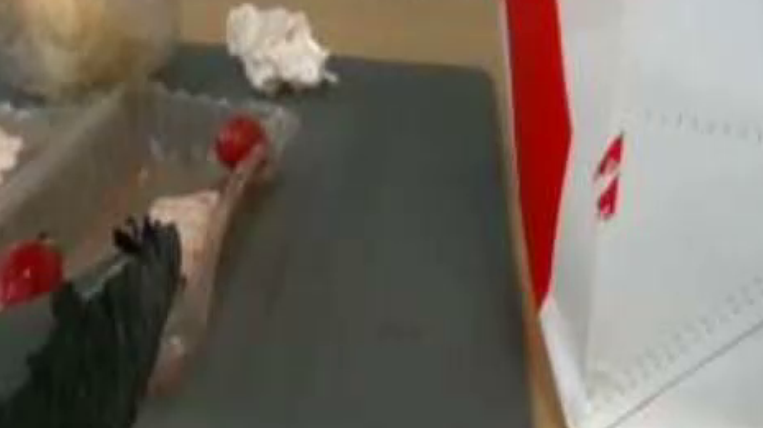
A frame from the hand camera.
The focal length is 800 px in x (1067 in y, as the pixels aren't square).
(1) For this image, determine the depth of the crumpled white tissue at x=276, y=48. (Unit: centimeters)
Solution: 55.6 centimeters
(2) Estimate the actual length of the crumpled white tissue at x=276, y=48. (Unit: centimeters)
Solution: 6.8 centimeters
